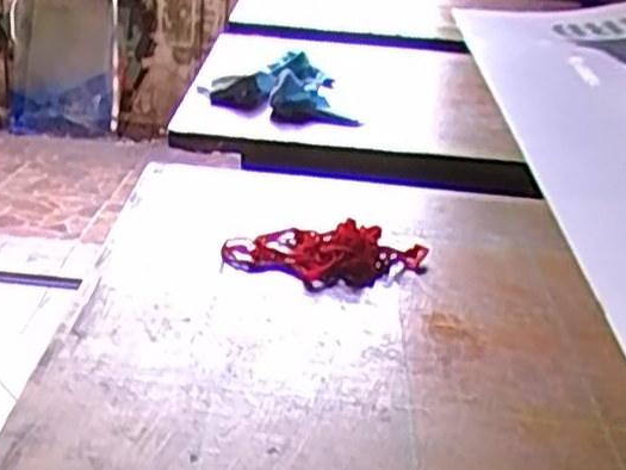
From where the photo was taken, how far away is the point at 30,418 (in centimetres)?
41.4

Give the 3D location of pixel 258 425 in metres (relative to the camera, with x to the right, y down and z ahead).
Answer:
(-0.027, 0.095, 0.426)

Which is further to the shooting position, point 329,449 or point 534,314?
point 534,314

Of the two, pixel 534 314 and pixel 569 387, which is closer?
pixel 569 387

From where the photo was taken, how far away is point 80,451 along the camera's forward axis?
39.6 centimetres

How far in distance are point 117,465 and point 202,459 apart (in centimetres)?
3.9

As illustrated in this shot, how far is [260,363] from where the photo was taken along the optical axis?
476 mm

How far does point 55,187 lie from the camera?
2865mm

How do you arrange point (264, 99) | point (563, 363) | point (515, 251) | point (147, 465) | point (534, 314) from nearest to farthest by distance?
point (147, 465)
point (563, 363)
point (534, 314)
point (515, 251)
point (264, 99)

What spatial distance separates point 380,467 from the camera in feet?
1.33

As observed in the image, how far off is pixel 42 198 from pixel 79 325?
93.30 inches

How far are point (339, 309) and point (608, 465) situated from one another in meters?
0.18

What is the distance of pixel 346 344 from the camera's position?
1.648ft

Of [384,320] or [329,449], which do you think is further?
[384,320]

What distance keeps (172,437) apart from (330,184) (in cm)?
34.5

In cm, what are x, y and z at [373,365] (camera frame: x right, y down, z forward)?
(3.4, 7.3, 48.3)

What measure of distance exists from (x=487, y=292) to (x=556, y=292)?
0.06 meters

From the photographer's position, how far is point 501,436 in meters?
0.44

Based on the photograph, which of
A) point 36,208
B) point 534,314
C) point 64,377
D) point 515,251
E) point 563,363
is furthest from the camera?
point 36,208

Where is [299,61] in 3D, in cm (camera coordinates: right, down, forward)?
(-1.5, -19.9, 98.2)

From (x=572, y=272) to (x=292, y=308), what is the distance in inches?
8.54

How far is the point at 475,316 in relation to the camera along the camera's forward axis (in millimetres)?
530

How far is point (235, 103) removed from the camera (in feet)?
2.96
